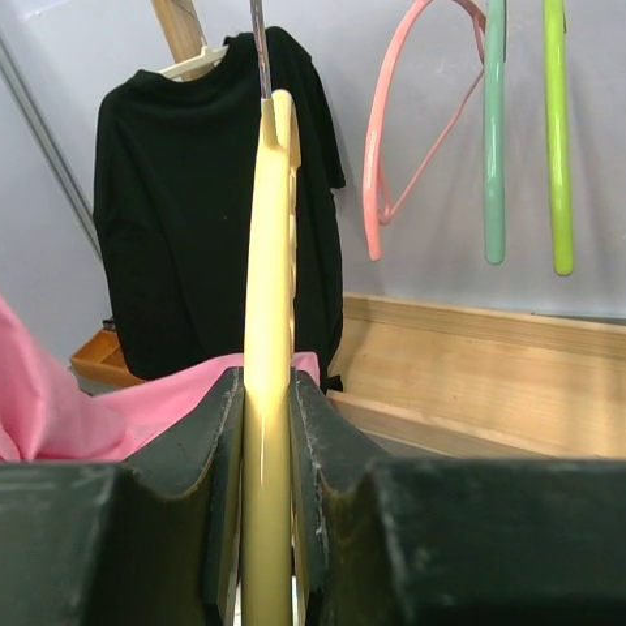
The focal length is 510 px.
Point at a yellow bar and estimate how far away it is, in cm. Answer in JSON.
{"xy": [268, 391], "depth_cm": 12.2}
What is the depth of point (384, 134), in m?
0.759
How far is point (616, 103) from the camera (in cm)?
61.3
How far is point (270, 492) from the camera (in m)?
0.110
